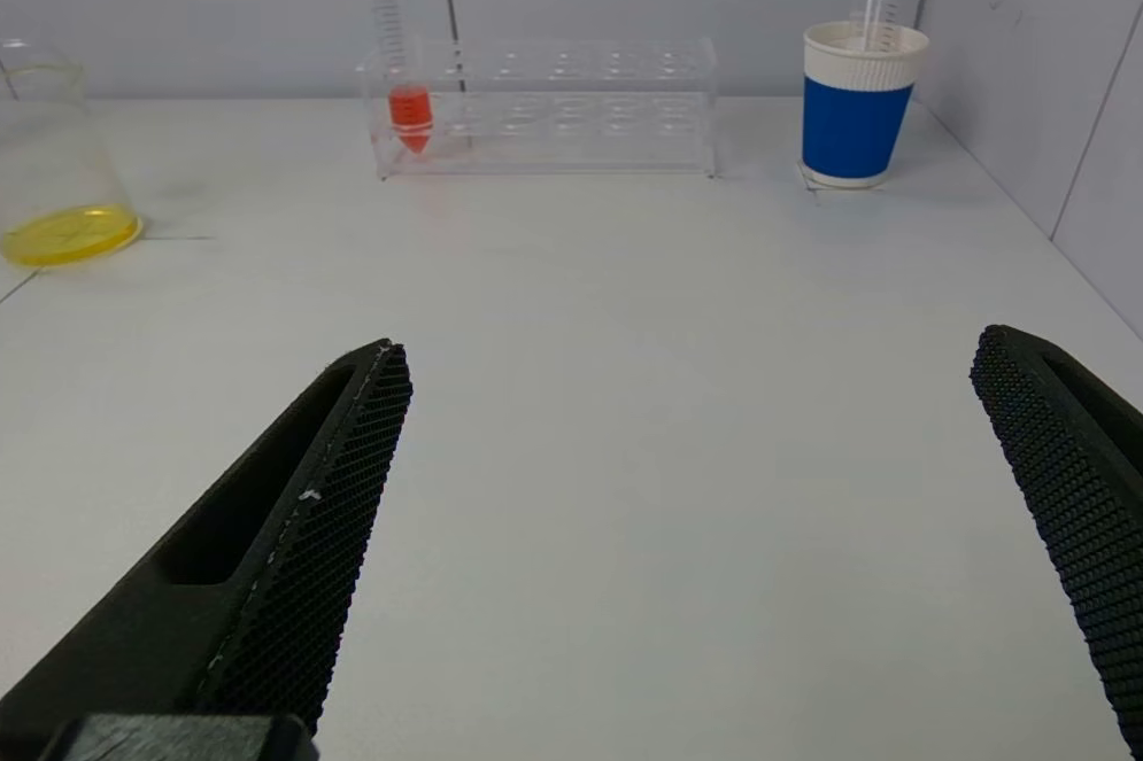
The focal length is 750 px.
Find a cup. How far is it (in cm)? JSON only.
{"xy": [860, 80], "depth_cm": 45.3}
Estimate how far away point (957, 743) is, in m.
0.214
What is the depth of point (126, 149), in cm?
57.1
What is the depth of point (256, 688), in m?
0.074
